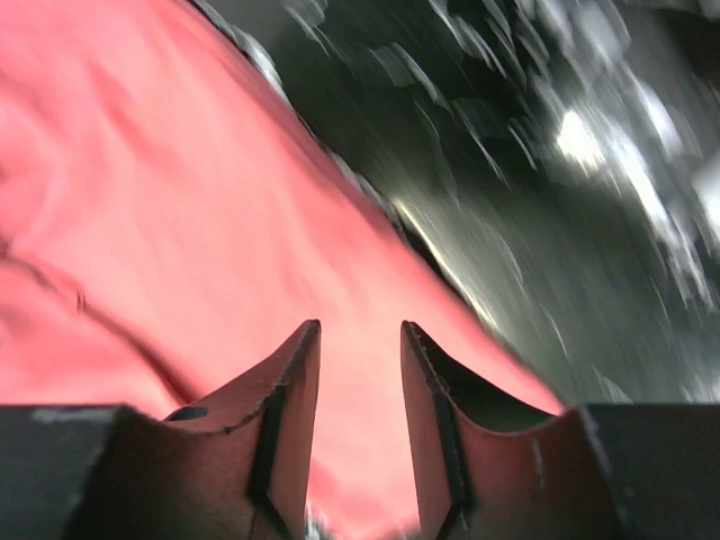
At what distance from the camera does the point at (x=398, y=475) appear? Measure in mm. No need to be exact. Format: JSON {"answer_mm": 287}
The point at (x=144, y=192) or the point at (x=530, y=284): which one is nearer the camera? Format: JSON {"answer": "point at (x=530, y=284)"}
ok so the point at (x=21, y=155) and the point at (x=119, y=23), which one is further away from the camera in this shot
Format: JSON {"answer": "point at (x=21, y=155)"}
How far from the camera would you say the point at (x=144, y=91) is? Measure in mm. No need to be exact. Format: JSON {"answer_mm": 221}
